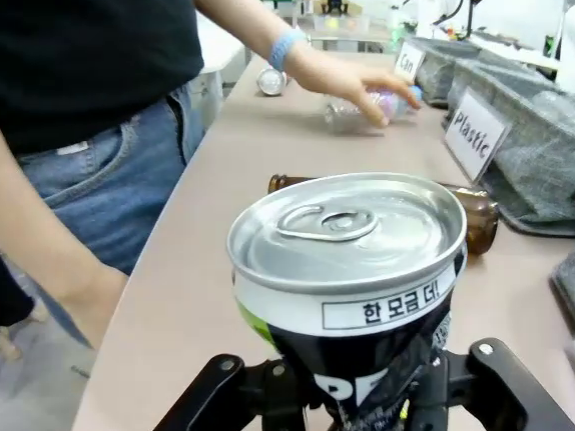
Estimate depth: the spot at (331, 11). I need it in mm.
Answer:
1658 mm
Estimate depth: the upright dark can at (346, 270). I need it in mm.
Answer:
92 mm
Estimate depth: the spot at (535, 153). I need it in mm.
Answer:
274 mm
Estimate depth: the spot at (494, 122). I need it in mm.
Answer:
341 mm
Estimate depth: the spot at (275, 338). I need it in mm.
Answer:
96 mm
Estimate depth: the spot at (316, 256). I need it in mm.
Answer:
101 mm
